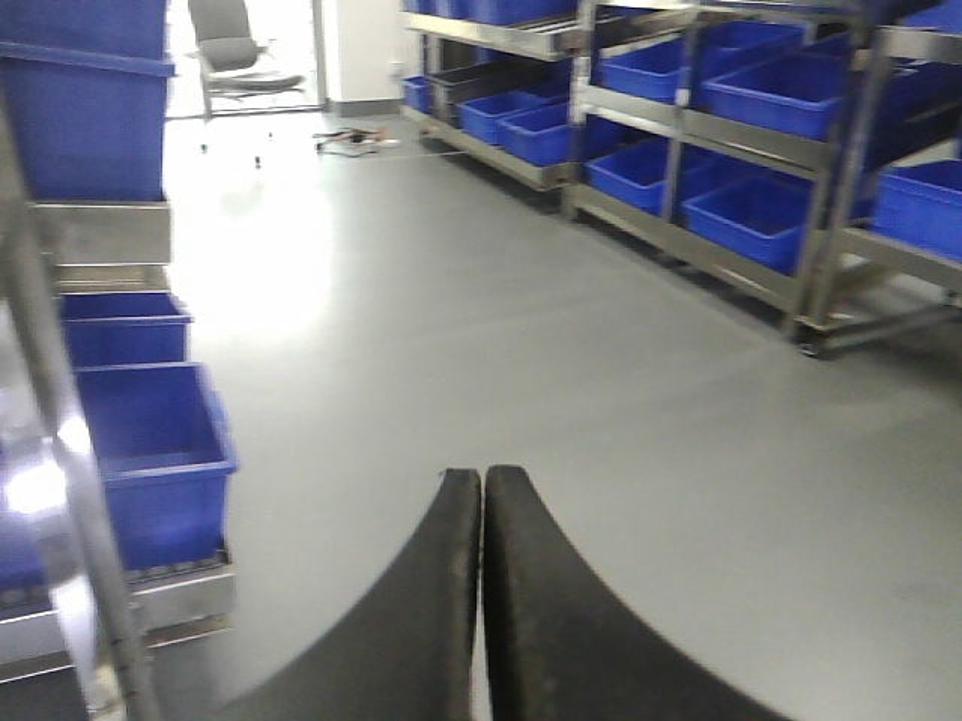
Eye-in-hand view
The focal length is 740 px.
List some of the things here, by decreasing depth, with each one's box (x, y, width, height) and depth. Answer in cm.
1. blue plastic bin: [458, 90, 89, 56]; 380.8 cm
2. blue plastic bin: [499, 104, 126, 63]; 329.1 cm
3. blue plastic bin: [586, 138, 128, 77]; 317.4 cm
4. blue plastic bin: [600, 21, 204, 81]; 294.9 cm
5. blue plastic bin: [684, 177, 126, 96]; 274.6 cm
6. blue plastic bin: [703, 53, 143, 87]; 253.3 cm
7. metal shelf rack: [801, 27, 161, 329]; 222.0 cm
8. metal shelf rack: [564, 0, 297, 332]; 220.1 cm
9. blue plastic bin: [873, 159, 89, 102]; 192.4 cm
10. blue plastic bin: [62, 293, 130, 75]; 147.8 cm
11. blue plastic bin: [77, 364, 159, 205]; 139.3 cm
12. metal shelf rack: [0, 93, 234, 628]; 83.8 cm
13. blue plastic bin: [0, 44, 173, 157]; 82.6 cm

